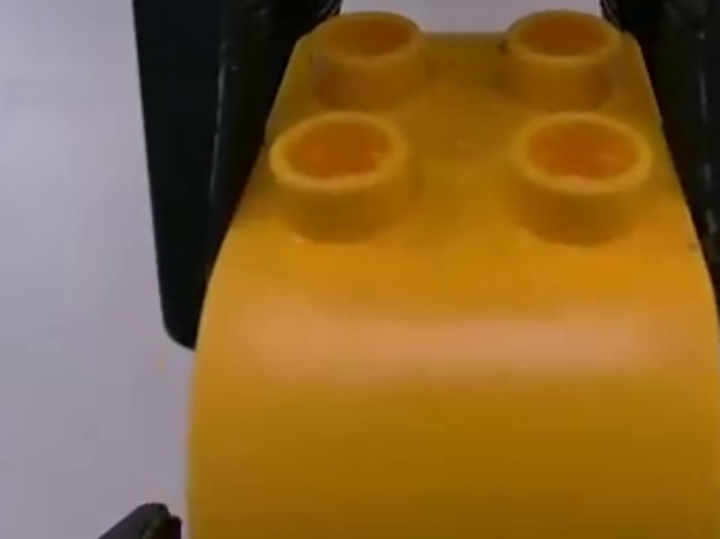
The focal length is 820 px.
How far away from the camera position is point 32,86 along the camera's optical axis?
202 mm

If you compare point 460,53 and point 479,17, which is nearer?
point 460,53

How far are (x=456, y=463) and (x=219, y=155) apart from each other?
0.027m

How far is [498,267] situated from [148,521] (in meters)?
0.055

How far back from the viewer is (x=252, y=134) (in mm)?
65

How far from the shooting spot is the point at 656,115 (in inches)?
2.53

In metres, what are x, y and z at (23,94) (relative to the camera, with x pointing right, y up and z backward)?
(-0.079, 0.042, -0.200)

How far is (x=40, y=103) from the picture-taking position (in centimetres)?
19.6

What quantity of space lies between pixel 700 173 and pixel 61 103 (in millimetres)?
172

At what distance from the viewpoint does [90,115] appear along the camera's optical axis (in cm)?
19.2

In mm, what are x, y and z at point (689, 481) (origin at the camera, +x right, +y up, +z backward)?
(20, -13, -48)

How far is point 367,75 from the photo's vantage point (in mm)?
67

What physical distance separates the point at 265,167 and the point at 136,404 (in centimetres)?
8.0

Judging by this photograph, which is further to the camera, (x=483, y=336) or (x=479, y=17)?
(x=479, y=17)

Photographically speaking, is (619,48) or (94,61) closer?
(619,48)

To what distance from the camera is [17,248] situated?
16.0cm

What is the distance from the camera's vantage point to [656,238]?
2.15 inches

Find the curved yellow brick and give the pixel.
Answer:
(452, 450)
